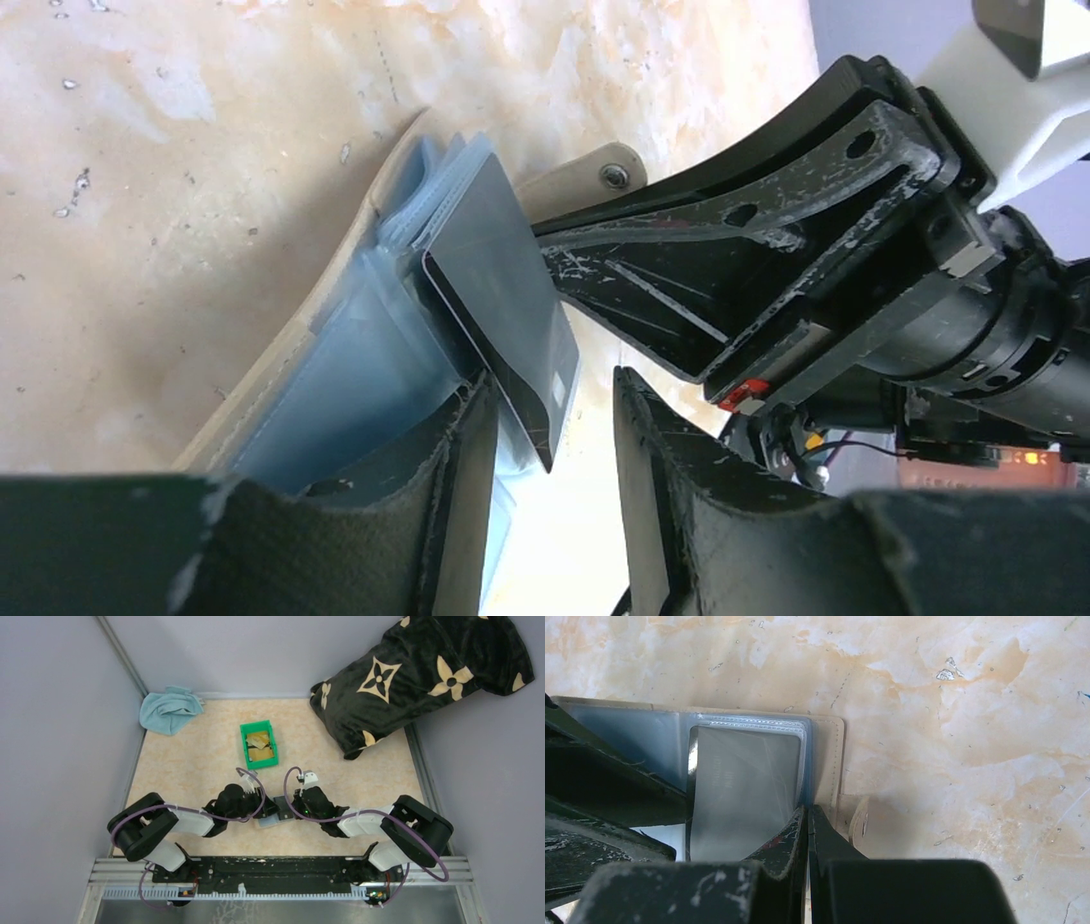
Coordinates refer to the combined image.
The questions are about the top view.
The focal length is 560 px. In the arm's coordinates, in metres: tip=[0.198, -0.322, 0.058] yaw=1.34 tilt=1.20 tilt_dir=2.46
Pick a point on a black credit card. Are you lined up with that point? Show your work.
Black credit card: pixel (504, 308)
Where the gripper would land if lowered vertically: (520, 380)
Error right in the picture ≈ -0.008 m
Error up in the picture ≈ 0.019 m
Picture right, in the arm's axes = (cos(yaw), sin(yaw)) = (cos(1.34), sin(1.34)) = (0.229, 0.973)
Picture up, in the arm's axes = (-sin(yaw), cos(yaw)) = (-0.973, 0.229)
Move = error right × picture right + error up × picture up = -0.008 × (0.229, 0.973) + 0.019 × (-0.973, 0.229) = (-0.020, -0.003) m
Target = tip + move = (0.198, -0.322) + (-0.020, -0.003) = (0.178, -0.325) m
Distance to move = √((-0.020)² + (-0.003)²) = 0.02022 m
Lined up (within 0.02 m)? 0.02022 ≥ 0.02, so no
